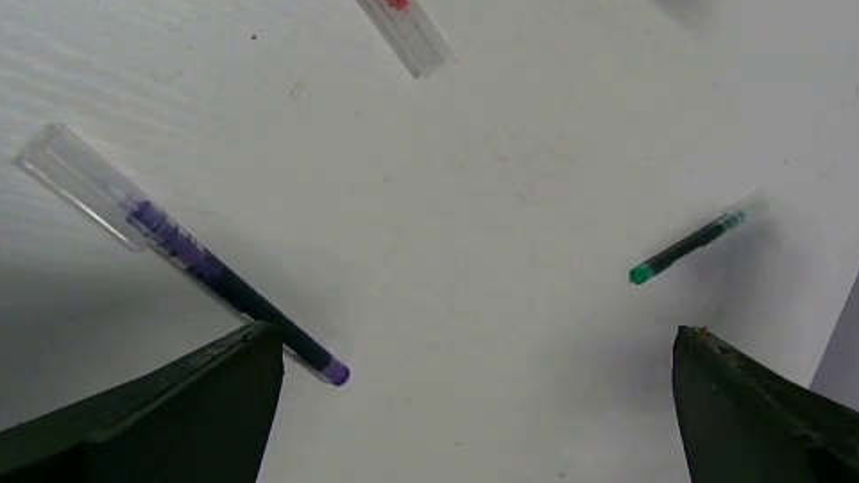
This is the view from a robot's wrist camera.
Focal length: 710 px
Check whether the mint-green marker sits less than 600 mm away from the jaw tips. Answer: Yes.
